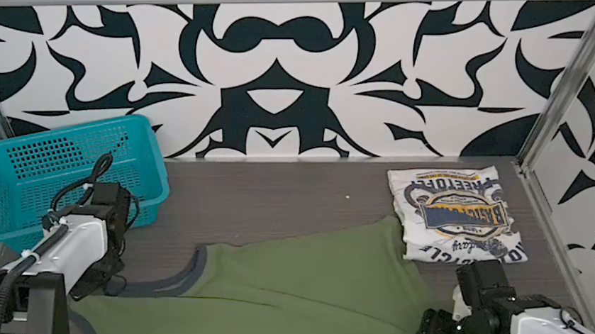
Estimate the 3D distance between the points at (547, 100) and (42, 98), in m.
1.08
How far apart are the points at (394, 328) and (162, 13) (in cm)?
72.2
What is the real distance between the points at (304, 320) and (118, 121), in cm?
58.2
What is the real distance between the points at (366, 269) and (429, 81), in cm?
42.6
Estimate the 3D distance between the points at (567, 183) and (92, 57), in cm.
101.1
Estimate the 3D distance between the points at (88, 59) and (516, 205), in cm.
97.2
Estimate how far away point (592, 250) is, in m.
1.05
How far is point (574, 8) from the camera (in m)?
1.01
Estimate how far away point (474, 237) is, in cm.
106.6
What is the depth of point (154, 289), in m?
1.00
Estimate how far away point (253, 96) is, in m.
1.16
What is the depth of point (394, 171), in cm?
117.8
